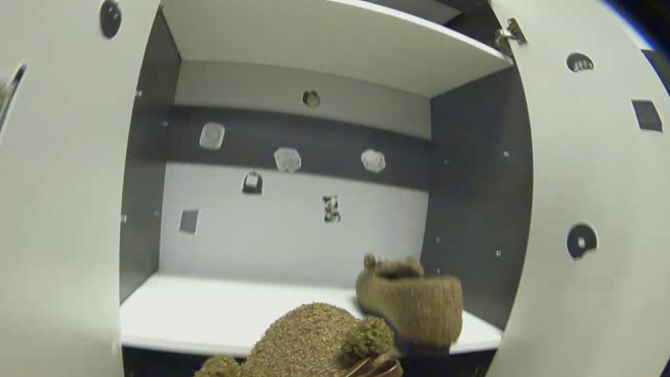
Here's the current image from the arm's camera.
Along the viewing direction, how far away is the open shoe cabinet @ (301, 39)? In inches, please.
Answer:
17.6 inches
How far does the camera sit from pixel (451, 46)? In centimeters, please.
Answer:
41.3 centimeters
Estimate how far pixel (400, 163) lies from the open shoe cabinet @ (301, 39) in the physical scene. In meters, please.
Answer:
0.318 meters
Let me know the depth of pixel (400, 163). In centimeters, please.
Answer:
63.7 centimeters
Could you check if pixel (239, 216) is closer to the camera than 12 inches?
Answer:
No
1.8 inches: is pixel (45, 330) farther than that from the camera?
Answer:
Yes
